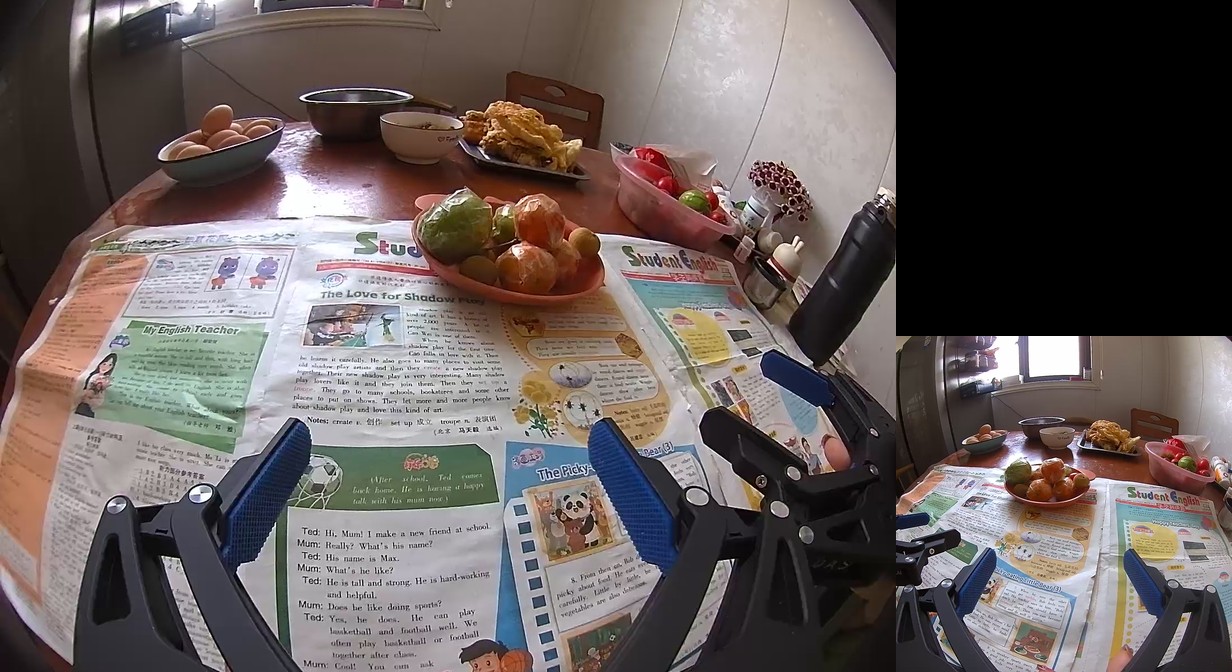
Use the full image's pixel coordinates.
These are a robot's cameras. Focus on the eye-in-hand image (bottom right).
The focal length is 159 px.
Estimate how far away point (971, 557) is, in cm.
18.4
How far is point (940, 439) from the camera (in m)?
0.669
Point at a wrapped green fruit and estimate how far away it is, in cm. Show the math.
Position in the image: (1018, 472)
Edges: (1011, 463), (1025, 483)
Size in the image = √((1025 − 1011)² + (483 − 463)²) = 24 px
Actual size ≈ 4.2 cm
Distance from the camera = focal length × actual size ÷ size in the image = 159 × 4.2 ÷ 24 = 27.8 cm
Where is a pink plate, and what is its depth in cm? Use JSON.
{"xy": [1084, 491], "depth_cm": 25.4}
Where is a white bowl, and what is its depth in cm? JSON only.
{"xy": [1057, 438], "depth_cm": 43.5}
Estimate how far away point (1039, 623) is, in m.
0.125
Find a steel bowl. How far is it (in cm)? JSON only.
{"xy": [1042, 425], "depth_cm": 50.8}
